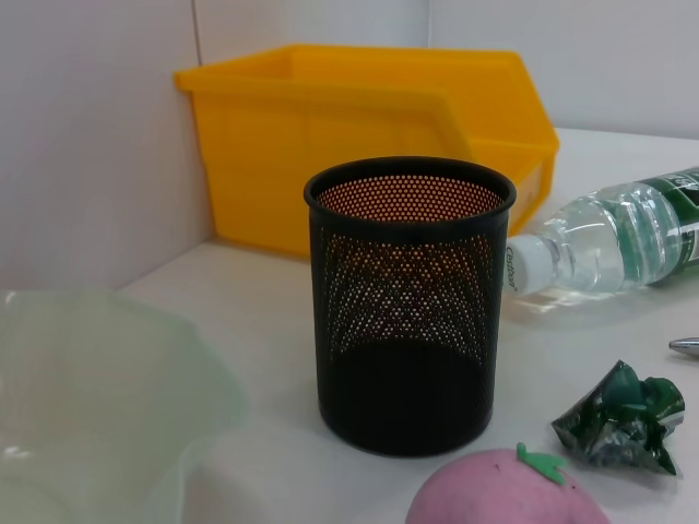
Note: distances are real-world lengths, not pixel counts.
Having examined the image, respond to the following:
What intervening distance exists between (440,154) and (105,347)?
0.639 feet

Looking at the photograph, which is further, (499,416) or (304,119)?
(304,119)

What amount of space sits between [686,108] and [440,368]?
0.560m

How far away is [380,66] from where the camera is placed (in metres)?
0.492

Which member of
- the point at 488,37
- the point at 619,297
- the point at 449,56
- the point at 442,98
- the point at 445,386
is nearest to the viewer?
the point at 445,386

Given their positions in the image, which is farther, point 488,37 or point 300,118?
point 488,37

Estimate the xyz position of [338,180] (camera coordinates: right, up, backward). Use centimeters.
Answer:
(-0.2, 3.7, -28.9)

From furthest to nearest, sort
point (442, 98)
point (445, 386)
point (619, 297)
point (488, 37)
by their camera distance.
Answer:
point (488, 37) > point (619, 297) > point (442, 98) > point (445, 386)

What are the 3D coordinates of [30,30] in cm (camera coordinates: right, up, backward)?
(-15.6, 11.8, -33.5)

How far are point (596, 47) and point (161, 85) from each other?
485 mm

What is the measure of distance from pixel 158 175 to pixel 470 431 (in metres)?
0.262

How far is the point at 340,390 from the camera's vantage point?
0.274 meters

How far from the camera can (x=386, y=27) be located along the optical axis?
2.243 feet

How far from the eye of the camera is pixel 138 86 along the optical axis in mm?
404

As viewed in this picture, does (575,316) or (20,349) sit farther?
(575,316)

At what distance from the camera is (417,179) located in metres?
0.298

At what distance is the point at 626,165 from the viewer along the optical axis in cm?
60.8

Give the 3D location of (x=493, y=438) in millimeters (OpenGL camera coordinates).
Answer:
(64, -73, -282)

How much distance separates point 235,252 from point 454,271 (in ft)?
0.812

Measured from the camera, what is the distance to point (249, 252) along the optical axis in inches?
18.16

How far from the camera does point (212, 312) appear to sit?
1.272ft

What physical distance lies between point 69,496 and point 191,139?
10.24 inches

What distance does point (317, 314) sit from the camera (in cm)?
27.4
